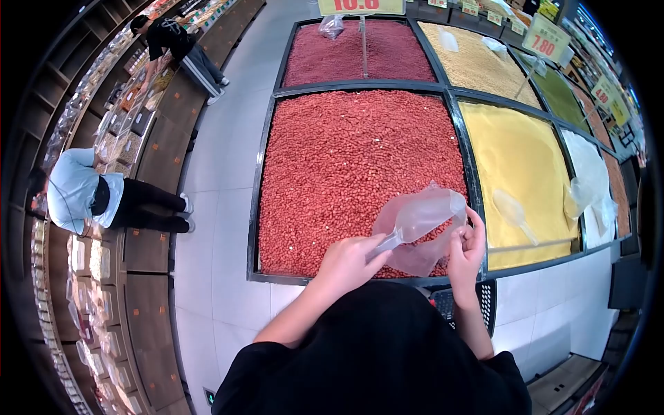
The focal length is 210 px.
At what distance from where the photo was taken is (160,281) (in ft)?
5.084

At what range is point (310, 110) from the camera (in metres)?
0.771

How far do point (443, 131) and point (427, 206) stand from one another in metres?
0.495

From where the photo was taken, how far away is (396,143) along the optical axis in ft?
2.121

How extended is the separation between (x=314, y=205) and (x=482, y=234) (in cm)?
49.6

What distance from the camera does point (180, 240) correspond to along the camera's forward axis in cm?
162.6

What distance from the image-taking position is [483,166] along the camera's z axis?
64.3 cm

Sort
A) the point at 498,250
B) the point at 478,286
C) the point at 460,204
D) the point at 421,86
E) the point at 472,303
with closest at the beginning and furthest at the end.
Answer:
the point at 472,303
the point at 460,204
the point at 498,250
the point at 421,86
the point at 478,286

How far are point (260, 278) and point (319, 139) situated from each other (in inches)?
20.04

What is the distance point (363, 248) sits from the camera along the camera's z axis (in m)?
0.352

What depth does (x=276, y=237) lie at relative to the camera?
2.325 ft

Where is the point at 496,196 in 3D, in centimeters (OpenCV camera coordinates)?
(59.3, -6.8, 58.7)

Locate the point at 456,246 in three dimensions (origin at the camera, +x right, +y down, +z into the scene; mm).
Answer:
(226, 56, 331)

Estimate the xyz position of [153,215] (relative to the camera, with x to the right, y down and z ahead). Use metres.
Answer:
(-1.969, 0.002, 1.757)

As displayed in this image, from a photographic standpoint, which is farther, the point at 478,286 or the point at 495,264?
the point at 478,286

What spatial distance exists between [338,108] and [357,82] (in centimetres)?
20.7

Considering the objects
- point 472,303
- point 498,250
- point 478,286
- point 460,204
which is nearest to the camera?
point 472,303

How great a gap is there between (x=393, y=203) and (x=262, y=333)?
0.386m

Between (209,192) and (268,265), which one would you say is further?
(209,192)

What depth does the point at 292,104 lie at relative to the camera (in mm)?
814

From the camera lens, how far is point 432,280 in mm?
593

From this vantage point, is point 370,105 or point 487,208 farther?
point 370,105

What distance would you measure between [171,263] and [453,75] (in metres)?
2.552
